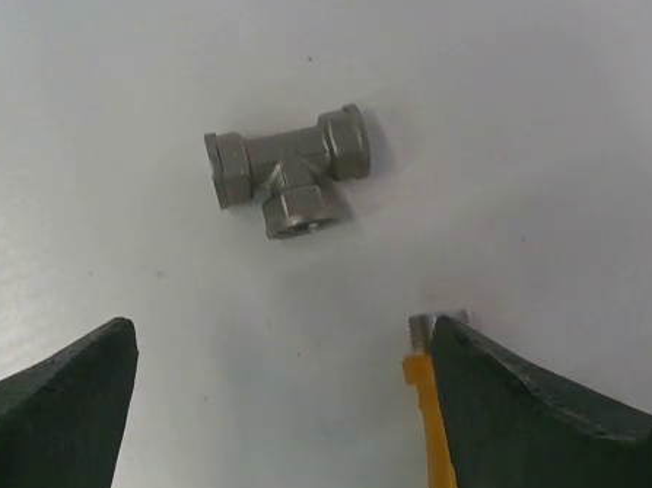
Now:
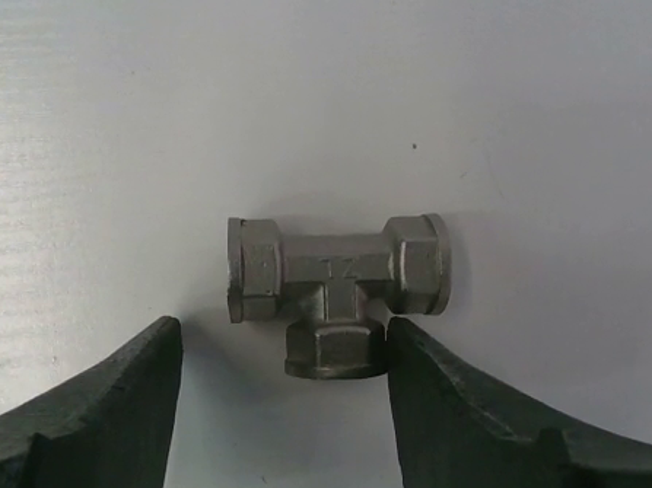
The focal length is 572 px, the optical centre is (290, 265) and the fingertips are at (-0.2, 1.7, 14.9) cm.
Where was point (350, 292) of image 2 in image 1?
[300, 163]
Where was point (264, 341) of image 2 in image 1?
[247, 221]
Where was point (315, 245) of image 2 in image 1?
[267, 139]
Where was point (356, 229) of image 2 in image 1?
[297, 126]
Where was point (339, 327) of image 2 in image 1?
[296, 188]
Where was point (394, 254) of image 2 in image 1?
[324, 132]
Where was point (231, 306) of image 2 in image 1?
[218, 194]
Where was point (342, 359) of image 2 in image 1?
[303, 208]
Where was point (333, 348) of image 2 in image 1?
[295, 203]
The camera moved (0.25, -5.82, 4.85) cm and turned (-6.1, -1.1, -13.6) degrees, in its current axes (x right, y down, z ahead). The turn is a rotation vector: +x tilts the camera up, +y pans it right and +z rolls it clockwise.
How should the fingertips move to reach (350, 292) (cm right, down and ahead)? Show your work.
Same point in image 1: (300, 163)
Lens distortion: small
Without the rotation = (300, 163) rotated by (6.1, 1.1, 13.6) degrees = (343, 106)
Shift in y = 106 - 292 = -186 px
Pixels from centre = 106 - 265 = -159 px
Depth = (focal length * move down - pixels from centre * move ahead) / shift = (572 * (-5.82) - (-159) * 4.85) / (-186) = (-3329.04 - (-771.15)) / (-186) = -2557.89 / (-186) = 13.8 cm
Right of the camera = (x - centre x) * depth / focal length = (350 - 290) * 13.8 / 572 = 1.4 cm
Down from the camera = (y - centre y) * depth / focal length = (292 - 265) * 13.8 / 572 = 0.7 cm
From the fingertips = (right, down, depth) - fingertips = (1.4, 0.7, 13.8) - (-0.2, 1.7, 14.9) = (1.6, -1.0, -1.1) cm
Between the fingers? maybe
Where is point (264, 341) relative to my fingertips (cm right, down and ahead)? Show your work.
Same point in image 1: (247, 221)
Lens distortion: small
Without the rotation = (247, 221) rotated by (6.1, 1.1, 13.6) degrees = (276, 152)
Shift in y = 152 - 341 = -189 px
Pixels from centre = 152 - 265 = -113 px
Depth = (focal length * move down - pixels from centre * move ahead) / shift = (572 * (-5.82) - (-113) * 4.85) / (-189) = (-3329.04 - (-548.05)) / (-189) = -2780.99 / (-189) = 14.7 cm
Right of the camera = (x - centre x) * depth / focal length = (264 - 290) * 14.7 / 572 = -0.7 cm
Down from the camera = (y - centre y) * depth / focal length = (341 - 265) * 14.7 / 572 = 2.0 cm
From the fingertips = (right, down, depth) - fingertips = (-0.7, 2.0, 14.7) - (-0.2, 1.7, 14.9) = (-0.5, 0.3, -0.2) cm
Between the fingers? yes
